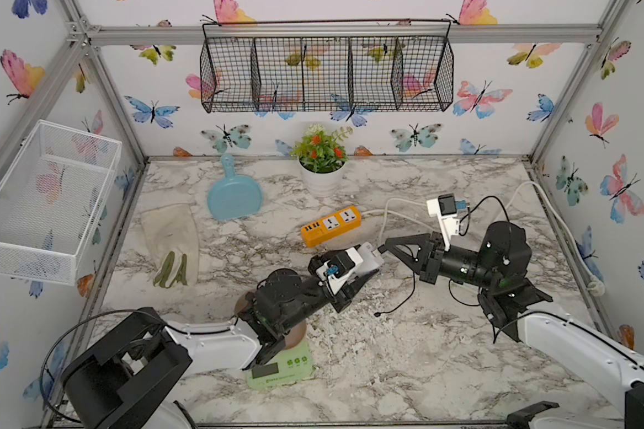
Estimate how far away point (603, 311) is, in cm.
98.2
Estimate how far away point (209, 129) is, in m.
1.198
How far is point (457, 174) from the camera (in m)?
1.201
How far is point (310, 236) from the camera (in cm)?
102.5
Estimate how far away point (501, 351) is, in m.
0.878
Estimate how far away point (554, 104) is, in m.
1.124
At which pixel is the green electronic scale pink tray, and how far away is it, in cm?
(293, 364), 83.9 cm
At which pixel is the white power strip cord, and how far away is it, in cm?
(599, 289), 97.6 cm
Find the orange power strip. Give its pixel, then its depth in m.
(349, 218), 1.059 m
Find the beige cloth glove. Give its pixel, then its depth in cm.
(168, 229), 106.4 cm
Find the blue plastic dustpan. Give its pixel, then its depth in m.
(232, 196), 1.136 m
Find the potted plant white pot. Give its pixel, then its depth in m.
(320, 184), 1.103 m
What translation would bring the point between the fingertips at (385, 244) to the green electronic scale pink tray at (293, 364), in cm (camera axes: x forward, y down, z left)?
8.8, 25.2, 17.1
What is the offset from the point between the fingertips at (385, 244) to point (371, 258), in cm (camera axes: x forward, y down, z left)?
0.0, 2.5, 2.6
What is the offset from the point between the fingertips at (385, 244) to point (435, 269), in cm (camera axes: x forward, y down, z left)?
-7.0, 3.3, -7.1
